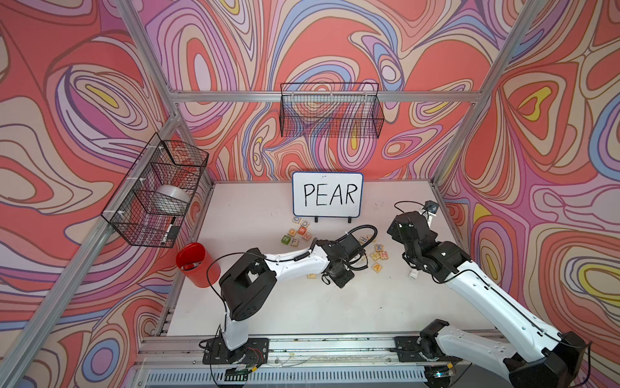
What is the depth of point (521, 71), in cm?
76.2
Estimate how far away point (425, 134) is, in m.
1.069
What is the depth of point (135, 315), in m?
0.744
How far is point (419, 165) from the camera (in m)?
1.201
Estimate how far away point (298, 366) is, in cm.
73.0
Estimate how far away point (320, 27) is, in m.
0.770
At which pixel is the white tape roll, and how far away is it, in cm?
(168, 199), 71.2 cm
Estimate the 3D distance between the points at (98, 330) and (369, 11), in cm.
119.5
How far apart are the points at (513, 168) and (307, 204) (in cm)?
74.3
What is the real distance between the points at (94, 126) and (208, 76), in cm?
41.7
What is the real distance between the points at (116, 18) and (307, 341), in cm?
113.7
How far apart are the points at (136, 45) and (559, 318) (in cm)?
148.3
